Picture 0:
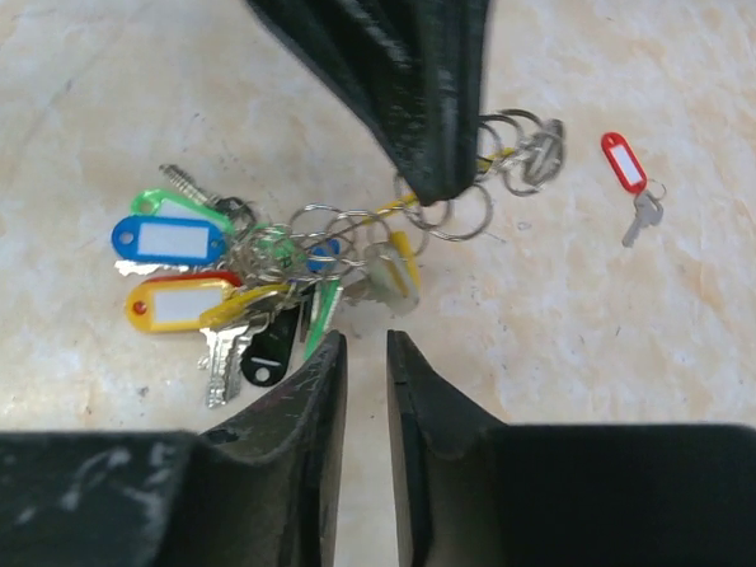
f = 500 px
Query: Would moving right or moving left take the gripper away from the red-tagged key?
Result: left
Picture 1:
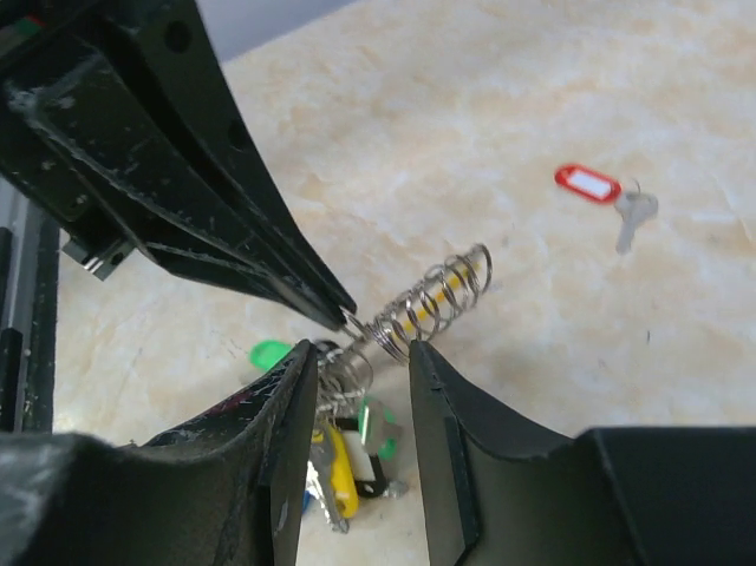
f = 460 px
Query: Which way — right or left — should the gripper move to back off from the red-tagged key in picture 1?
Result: left
